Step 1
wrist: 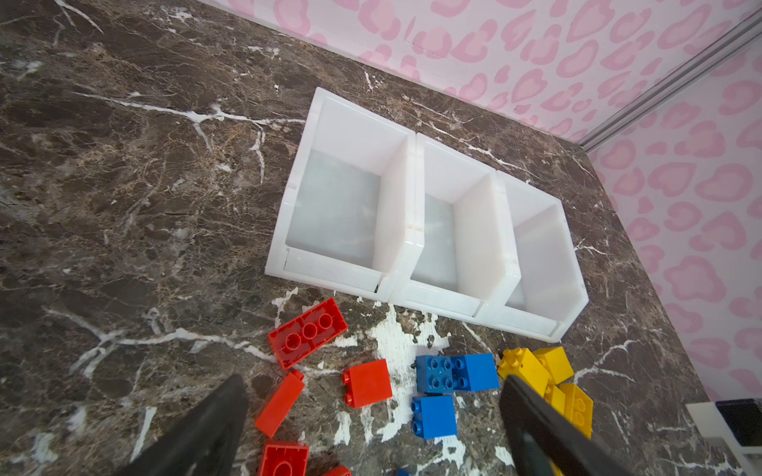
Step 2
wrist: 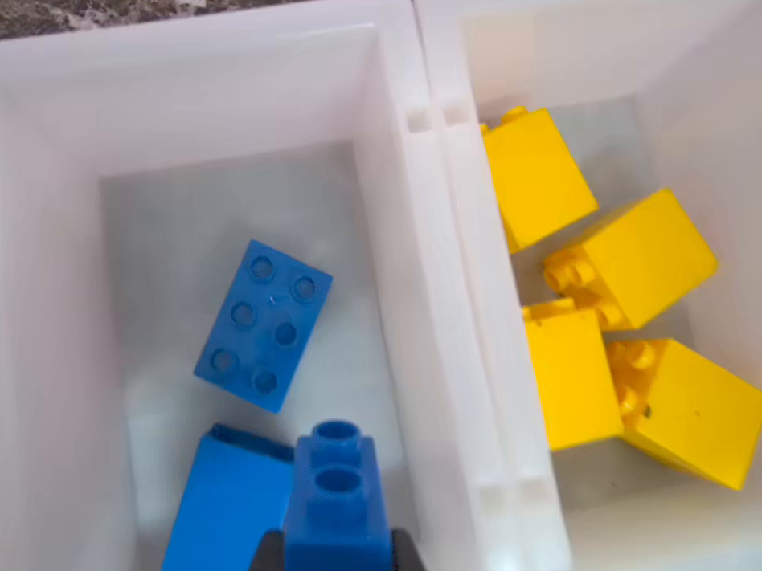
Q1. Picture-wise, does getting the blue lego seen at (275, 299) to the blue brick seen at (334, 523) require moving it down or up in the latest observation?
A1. down

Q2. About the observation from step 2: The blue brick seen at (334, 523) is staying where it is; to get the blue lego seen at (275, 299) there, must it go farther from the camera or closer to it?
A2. closer

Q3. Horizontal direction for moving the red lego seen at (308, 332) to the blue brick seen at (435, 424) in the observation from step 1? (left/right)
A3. right

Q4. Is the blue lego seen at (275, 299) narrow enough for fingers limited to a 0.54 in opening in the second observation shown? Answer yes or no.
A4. no

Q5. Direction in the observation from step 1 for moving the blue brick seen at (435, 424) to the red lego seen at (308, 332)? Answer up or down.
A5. up

